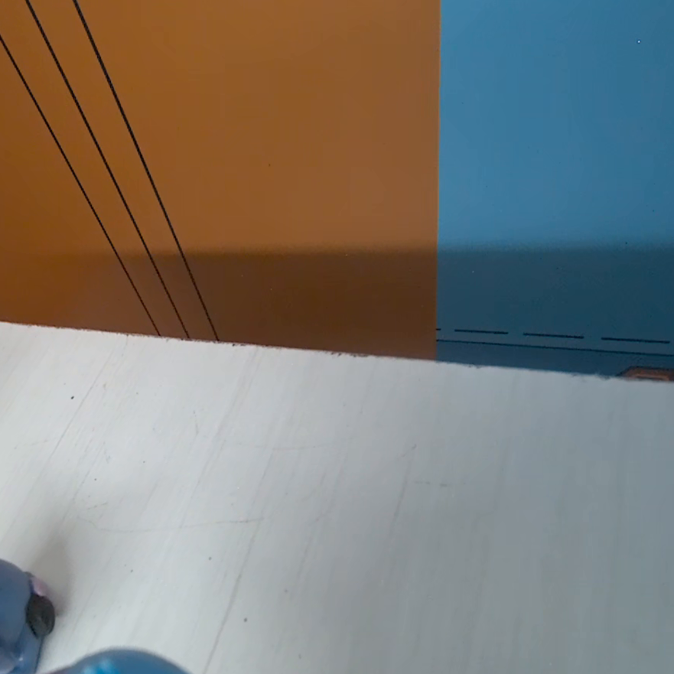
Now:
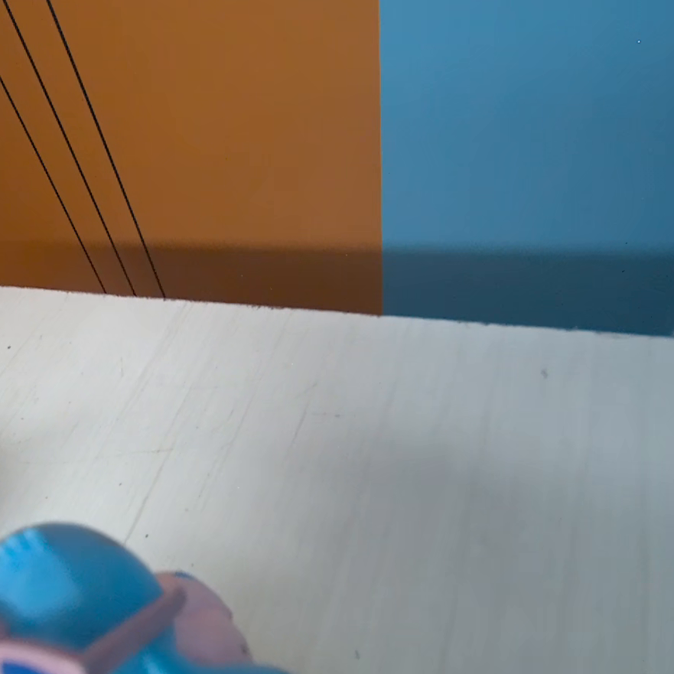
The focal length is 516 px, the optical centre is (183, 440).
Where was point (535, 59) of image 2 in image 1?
[618, 44]
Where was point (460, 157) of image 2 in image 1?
[528, 152]
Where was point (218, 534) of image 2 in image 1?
[324, 620]
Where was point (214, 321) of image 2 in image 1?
[291, 370]
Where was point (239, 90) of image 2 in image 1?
[283, 94]
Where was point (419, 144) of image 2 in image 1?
[482, 141]
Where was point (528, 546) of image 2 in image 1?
out of view
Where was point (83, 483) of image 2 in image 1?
[169, 555]
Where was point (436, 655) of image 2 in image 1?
out of view
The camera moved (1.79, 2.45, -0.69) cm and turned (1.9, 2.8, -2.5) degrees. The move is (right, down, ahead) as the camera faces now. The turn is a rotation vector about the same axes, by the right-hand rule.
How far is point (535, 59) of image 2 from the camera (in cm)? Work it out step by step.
In image 1: (618, 44)
Lens distortion: small, but non-square pixels can throw off triangulation
Depth ≈ 24.9 cm
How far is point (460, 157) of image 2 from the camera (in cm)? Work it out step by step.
In image 1: (528, 152)
Lens distortion: small, but non-square pixels can throw off triangulation
Depth ≈ 29.6 cm
